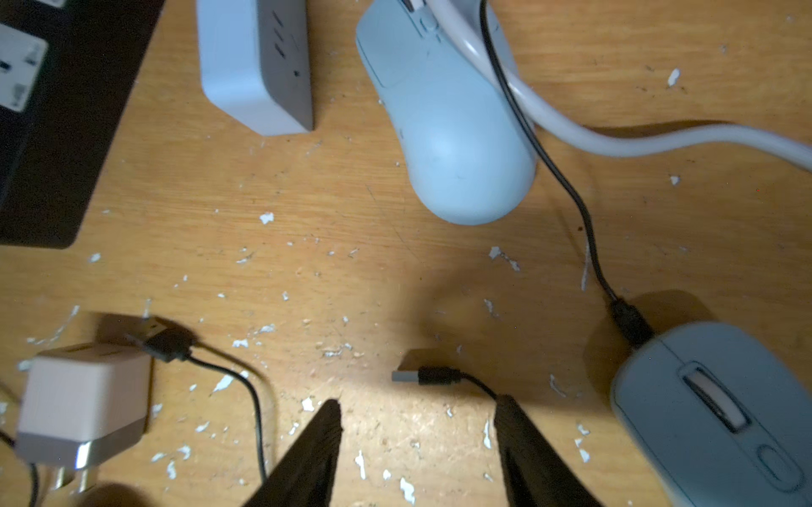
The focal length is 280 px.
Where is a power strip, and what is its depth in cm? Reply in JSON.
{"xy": [252, 34], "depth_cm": 10.6}
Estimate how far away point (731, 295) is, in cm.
12.6
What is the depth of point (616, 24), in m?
0.14
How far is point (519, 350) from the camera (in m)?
0.13
